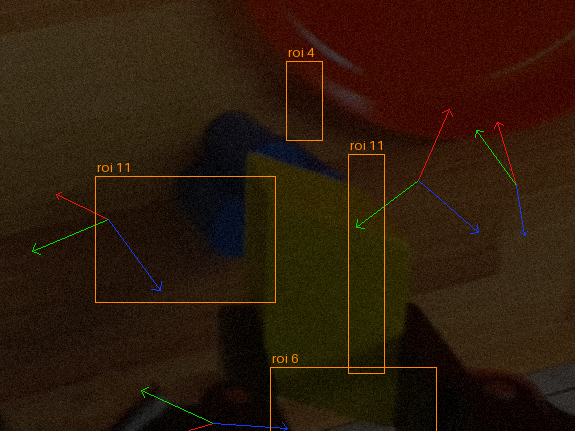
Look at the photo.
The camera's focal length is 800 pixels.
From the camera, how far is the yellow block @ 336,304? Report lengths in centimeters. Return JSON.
{"estimate_cm": 16.0}

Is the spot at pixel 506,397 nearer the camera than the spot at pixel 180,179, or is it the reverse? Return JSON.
{"estimate": "spot at pixel 506,397"}

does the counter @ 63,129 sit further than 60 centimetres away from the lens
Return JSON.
{"estimate": false}

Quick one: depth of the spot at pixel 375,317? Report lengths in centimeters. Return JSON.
{"estimate_cm": 16.1}

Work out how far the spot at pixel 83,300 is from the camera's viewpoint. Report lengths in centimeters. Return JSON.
{"estimate_cm": 25.8}

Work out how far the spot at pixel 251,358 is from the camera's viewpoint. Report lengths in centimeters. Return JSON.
{"estimate_cm": 13.9}

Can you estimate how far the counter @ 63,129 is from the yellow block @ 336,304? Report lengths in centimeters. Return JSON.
{"estimate_cm": 11.6}

